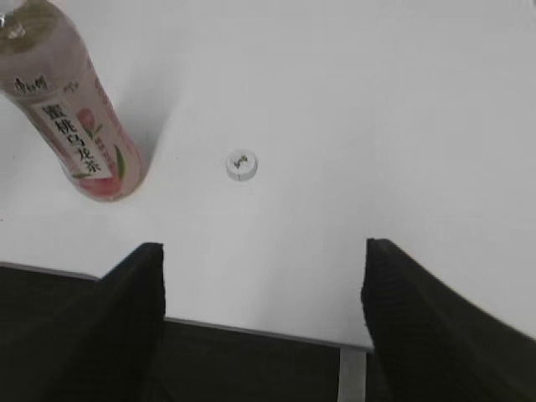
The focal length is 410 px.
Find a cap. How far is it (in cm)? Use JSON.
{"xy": [241, 164], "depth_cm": 39.5}
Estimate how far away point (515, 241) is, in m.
0.366
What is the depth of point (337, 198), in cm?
39.0
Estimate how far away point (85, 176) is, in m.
0.345
